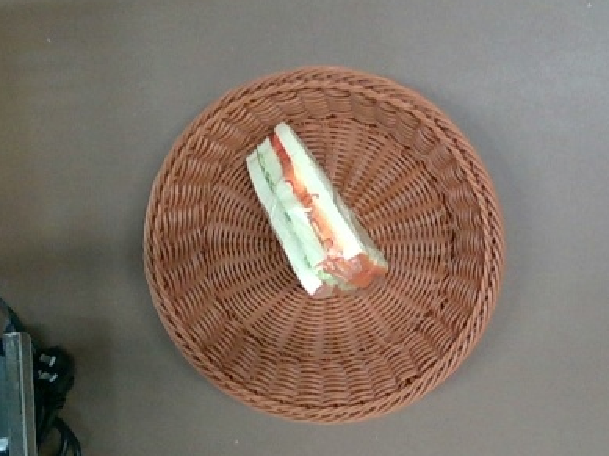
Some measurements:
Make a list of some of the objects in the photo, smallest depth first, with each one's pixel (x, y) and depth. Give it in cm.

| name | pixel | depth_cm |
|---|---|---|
| wrapped sandwich | [326, 246] | 42.3 |
| round wicker basket | [223, 289] | 54.3 |

